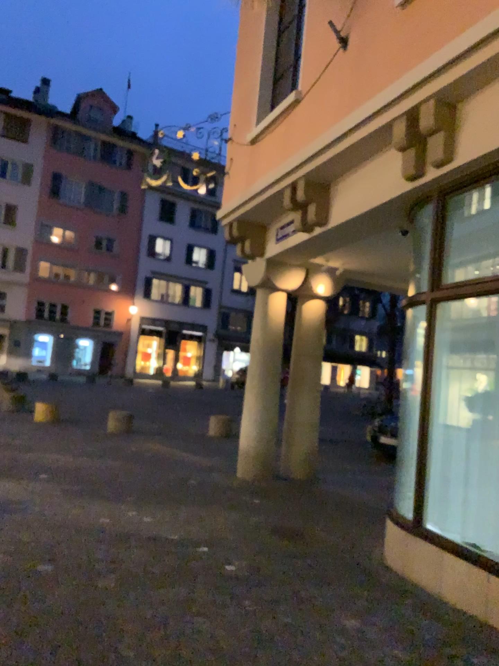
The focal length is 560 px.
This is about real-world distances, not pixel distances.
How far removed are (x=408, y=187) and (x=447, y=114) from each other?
0.62 meters

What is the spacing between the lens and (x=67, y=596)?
3.16 metres

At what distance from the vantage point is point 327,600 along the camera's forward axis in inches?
134

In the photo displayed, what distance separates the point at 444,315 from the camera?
4043 mm

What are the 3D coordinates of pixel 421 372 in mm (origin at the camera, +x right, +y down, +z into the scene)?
(1296, 347, 4188)

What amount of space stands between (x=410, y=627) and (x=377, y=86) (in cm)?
387

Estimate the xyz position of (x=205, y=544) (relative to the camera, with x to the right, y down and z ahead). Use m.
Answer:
(-0.33, 1.67, 4.27)

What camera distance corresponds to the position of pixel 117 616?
116 inches

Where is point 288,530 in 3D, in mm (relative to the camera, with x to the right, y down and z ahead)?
(349, 1789, 4871)

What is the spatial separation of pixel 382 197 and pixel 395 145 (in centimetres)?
52

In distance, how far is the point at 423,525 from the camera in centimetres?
410

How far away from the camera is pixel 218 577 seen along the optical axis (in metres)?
3.61

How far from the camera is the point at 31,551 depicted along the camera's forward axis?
3.78 m

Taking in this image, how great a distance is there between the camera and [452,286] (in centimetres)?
398

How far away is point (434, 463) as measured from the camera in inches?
160

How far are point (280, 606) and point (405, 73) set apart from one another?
12.0 feet
